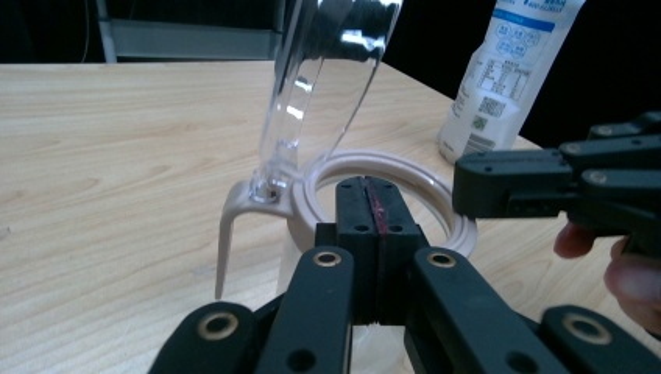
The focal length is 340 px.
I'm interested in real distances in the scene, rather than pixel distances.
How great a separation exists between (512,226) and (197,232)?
0.871 feet

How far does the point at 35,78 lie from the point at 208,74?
0.178 metres

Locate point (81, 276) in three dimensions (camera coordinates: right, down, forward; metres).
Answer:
(-0.139, 0.050, 0.187)

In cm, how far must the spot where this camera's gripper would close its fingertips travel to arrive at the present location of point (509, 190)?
5.9

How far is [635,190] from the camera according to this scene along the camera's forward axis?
0.113 m

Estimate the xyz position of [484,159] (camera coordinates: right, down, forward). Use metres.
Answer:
(0.061, -0.011, 0.135)

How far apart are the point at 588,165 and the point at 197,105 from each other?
0.354 meters

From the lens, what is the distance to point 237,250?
0.224 metres

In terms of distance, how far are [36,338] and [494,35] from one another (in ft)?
1.277

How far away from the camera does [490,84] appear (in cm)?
32.1

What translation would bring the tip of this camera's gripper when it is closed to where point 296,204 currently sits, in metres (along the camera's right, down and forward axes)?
(-0.022, -0.001, 0.013)

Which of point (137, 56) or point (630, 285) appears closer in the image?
point (630, 285)

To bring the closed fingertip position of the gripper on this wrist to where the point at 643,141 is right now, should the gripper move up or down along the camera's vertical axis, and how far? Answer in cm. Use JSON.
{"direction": "up", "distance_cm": 2.6}

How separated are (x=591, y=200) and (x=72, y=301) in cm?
24.0

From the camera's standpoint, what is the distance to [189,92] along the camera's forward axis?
0.392 meters

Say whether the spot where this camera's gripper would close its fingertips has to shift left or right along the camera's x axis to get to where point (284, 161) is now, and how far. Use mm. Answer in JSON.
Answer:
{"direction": "left", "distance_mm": 27}

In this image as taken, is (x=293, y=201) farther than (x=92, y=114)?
No

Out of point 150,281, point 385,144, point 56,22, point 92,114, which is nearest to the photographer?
point 150,281

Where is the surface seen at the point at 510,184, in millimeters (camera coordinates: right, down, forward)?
(67, -1, 126)

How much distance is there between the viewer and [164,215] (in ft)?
0.771

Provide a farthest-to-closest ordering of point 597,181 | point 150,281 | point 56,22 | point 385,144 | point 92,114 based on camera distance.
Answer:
1. point 56,22
2. point 385,144
3. point 92,114
4. point 150,281
5. point 597,181

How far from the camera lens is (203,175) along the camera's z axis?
0.912 feet

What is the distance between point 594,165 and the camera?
0.131 meters

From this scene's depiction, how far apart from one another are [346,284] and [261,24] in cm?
179.1

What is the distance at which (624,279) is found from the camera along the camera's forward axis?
0.130 m

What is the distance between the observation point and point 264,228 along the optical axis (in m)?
0.244
